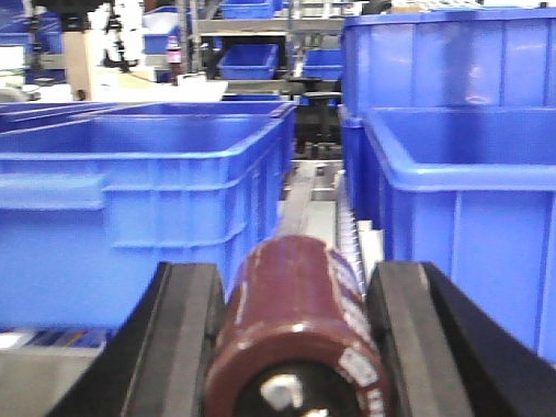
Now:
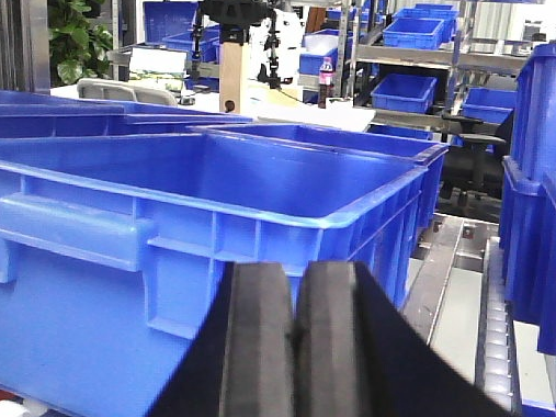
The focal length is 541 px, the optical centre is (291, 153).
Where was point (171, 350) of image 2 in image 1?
[132, 259]
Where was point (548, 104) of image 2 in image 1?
[359, 60]
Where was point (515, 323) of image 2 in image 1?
[358, 222]
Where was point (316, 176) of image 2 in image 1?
[194, 140]
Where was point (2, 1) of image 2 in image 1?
out of view
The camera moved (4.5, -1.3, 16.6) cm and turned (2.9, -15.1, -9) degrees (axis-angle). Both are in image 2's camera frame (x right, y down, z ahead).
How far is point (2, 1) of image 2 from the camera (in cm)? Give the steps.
Match in image 1: out of view, so can't triangulate
Depth by eye ≈ 113.7 cm
